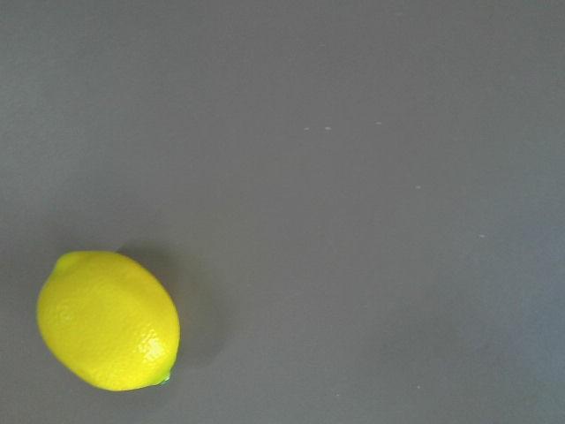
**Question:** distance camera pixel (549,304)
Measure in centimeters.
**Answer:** 25.7 cm.

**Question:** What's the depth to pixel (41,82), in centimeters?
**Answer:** 24.7 cm.

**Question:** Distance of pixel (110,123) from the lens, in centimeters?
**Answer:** 25.0 cm.

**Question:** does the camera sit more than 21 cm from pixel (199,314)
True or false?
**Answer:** True.

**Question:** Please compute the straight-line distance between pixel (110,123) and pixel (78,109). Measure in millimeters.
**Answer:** 21 mm.

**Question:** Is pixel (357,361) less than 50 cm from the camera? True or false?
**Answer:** True.

